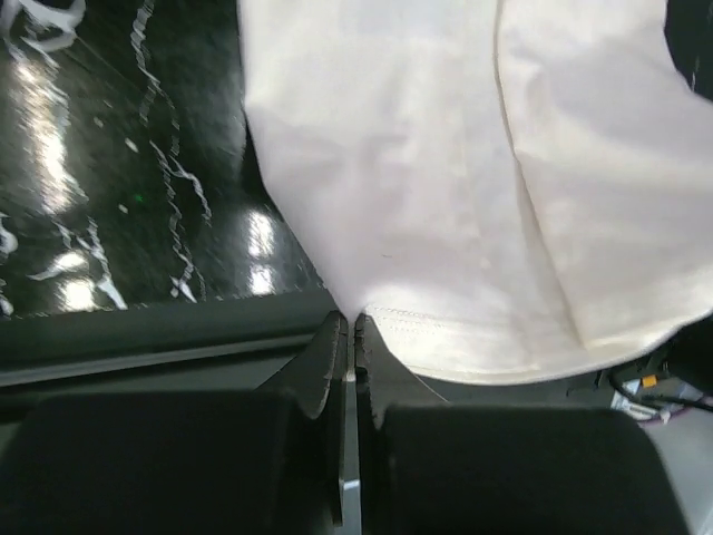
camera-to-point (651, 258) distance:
269 millimeters.
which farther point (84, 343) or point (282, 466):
Point (84, 343).
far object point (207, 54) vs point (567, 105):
Point (567, 105).
